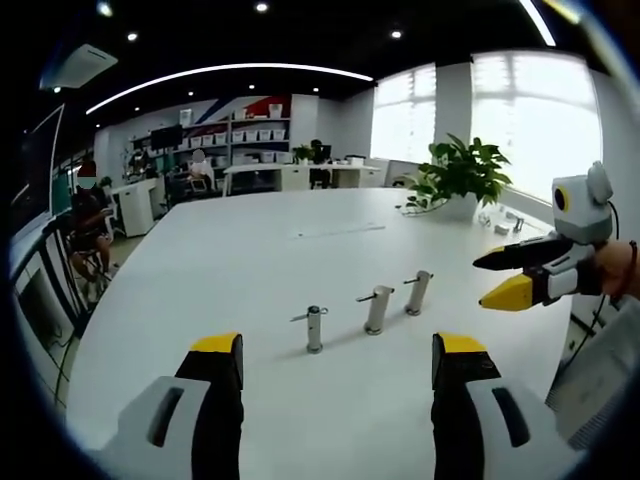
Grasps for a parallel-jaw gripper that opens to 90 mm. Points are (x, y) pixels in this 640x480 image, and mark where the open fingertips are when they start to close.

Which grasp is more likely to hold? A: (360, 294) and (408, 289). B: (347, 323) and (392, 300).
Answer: B

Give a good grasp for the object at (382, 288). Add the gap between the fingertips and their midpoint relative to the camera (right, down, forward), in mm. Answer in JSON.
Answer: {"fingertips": [[342, 317], [399, 306]], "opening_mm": 75, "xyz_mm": [47, 81, 238]}

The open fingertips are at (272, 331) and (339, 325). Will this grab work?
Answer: Yes

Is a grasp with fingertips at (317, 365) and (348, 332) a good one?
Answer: No

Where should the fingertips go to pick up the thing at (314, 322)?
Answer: [[291, 347], [324, 320]]

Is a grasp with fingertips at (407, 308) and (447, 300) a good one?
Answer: No

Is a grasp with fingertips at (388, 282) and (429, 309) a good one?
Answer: No

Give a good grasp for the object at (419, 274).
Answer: [[395, 286], [437, 297]]

